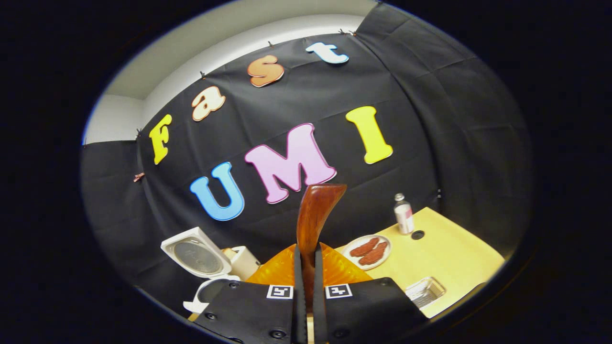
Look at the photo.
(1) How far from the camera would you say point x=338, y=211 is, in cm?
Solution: Roughly 69.5 cm from the viewpoint.
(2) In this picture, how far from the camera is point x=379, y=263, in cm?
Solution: The depth is 38.8 cm.
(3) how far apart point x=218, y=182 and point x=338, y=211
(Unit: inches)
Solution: Around 24.8 in, point to point.
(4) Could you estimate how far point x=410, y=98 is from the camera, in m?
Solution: Somewhere near 0.634 m.
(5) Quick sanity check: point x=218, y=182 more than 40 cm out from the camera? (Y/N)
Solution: Y
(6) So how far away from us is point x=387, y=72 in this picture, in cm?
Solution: Close to 64.7 cm.
